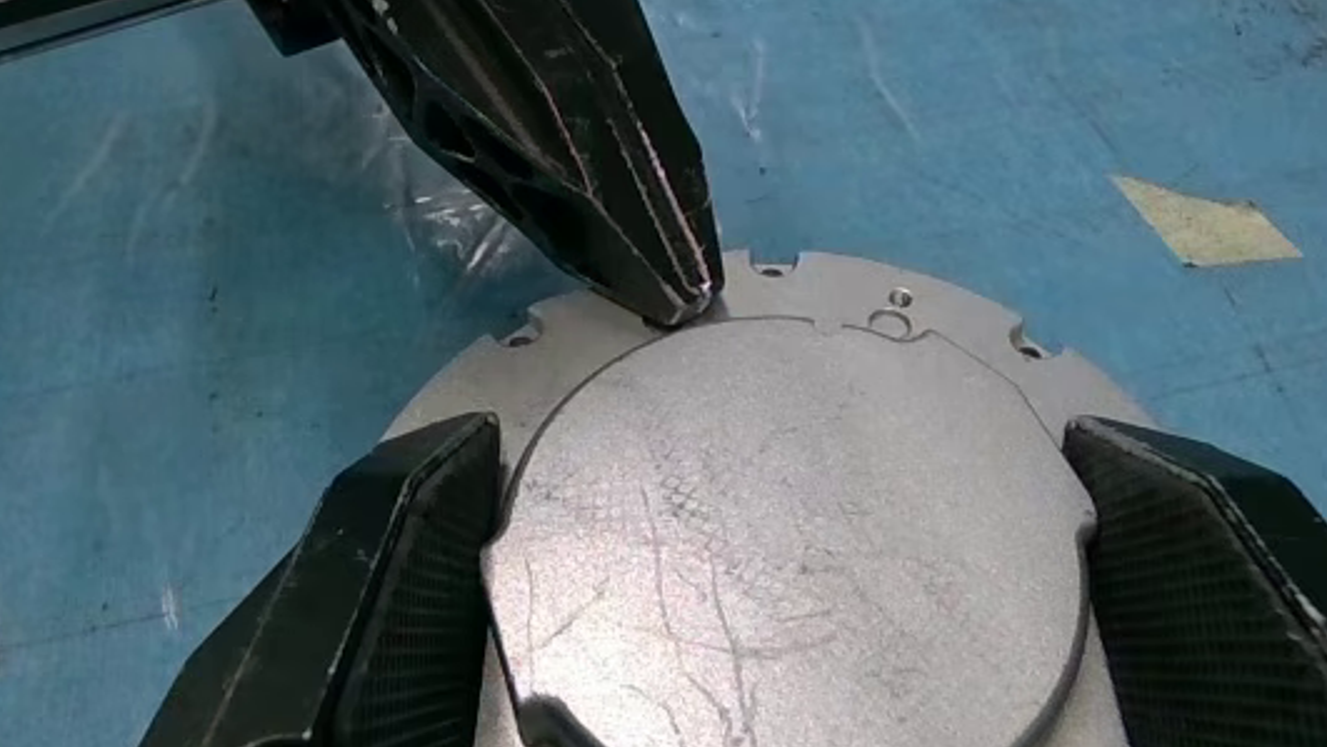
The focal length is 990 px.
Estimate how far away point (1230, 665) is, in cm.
7.1
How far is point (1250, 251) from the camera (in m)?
0.192
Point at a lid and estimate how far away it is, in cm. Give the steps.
Location: (795, 568)
Edges: (507, 533), (1079, 610)
Size in the image = sqrt((1079 - 507)^2 + (610 - 533)^2) = 577 px
Actual size: about 5.0 cm
Depth = focal length * actual size / size in the image = 990 * 5.0 / 577 = 8.6 cm
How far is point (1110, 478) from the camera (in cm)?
9.1
